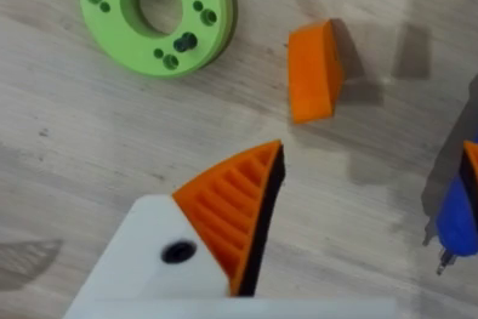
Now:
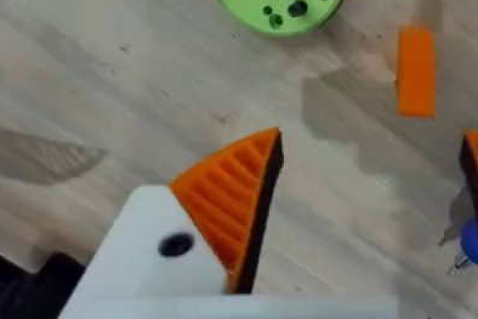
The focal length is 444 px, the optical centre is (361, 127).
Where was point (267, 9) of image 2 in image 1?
[157, 51]
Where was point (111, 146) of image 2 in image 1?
[64, 233]
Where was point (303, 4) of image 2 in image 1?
[192, 35]
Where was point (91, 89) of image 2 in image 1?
[26, 182]
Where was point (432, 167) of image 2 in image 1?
[388, 165]
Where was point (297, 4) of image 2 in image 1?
[184, 37]
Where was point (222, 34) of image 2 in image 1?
[130, 90]
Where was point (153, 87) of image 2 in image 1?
[83, 163]
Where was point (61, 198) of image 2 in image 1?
[36, 297]
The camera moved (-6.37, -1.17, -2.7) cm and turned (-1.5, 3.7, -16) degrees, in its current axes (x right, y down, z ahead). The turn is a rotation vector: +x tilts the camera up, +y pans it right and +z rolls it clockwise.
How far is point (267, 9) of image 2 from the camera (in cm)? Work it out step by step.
Same point in image 1: (157, 51)
Lens distortion: small
Without the rotation = (157, 51) rotated by (1.5, -3.7, 16) degrees = (152, -23)
Shift in x = 152 − 267 = -115 px
Pixels from centre = 152 − 361 = -209 px
Depth = (focal length × move right − pixels from centre × move ahead) ÷ shift = (444 × (-6.37) − (-209) × (-2.7)) ÷ (-115) = (-2828.28 − 564.3) ÷ (-115) = -3392.58 ÷ (-115) = 29.5 cm
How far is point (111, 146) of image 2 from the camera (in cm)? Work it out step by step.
Same point in image 1: (64, 233)
Lens distortion: small
Without the rotation = (64, 233) rotated by (1.5, -3.7, 16) degrees = (5, 132)
Shift in x = 5 − 111 = -106 px
Pixels from centre = 5 − 361 = -356 px
Depth = (focal length × move right − pixels from centre × move ahead) ÷ shift = (444 × (-6.37) − (-356) × (-2.7)) ÷ (-106) = (-2828.28 − 961.2) ÷ (-106) = -3789.48 ÷ (-106) = 35.7 cm
